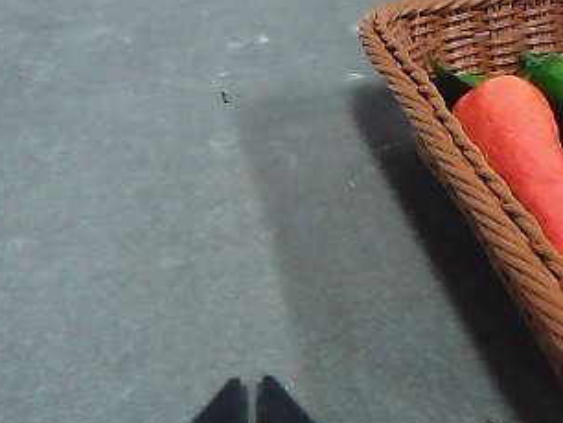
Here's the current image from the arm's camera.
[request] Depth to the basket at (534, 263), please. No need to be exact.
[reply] 238 millimeters.
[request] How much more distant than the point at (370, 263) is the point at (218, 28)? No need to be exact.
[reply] 225 millimeters.
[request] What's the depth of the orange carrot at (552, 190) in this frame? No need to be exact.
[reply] 308 millimeters.
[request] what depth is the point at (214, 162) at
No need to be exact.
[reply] 419 millimeters.
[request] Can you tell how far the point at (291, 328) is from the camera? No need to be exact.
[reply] 315 millimeters.
